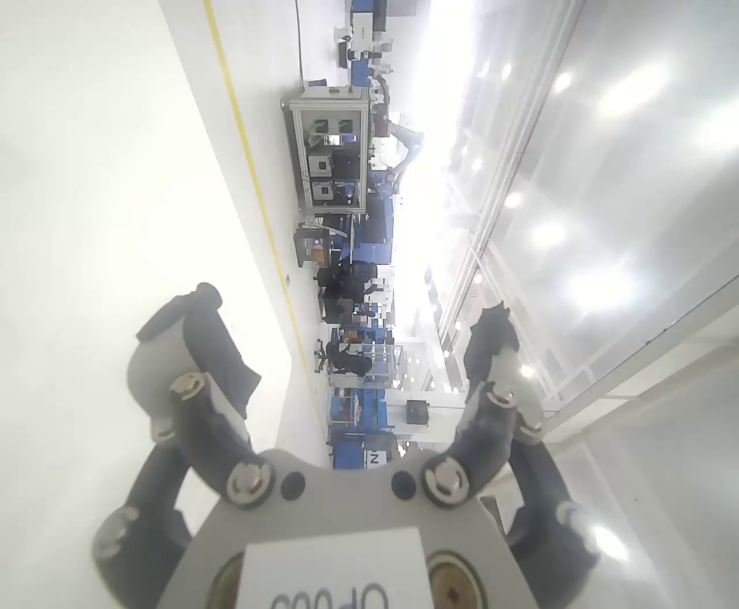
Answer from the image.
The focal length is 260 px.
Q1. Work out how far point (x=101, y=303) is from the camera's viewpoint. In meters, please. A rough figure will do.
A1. around 0.3 meters

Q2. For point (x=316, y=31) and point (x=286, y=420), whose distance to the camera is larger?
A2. point (x=316, y=31)

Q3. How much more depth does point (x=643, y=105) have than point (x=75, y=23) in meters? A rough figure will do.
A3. around 3.3 meters

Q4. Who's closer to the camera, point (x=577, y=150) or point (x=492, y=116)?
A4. point (x=577, y=150)

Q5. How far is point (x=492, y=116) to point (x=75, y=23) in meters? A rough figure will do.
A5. around 8.0 meters

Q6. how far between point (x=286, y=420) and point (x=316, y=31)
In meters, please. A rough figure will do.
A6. around 5.5 meters

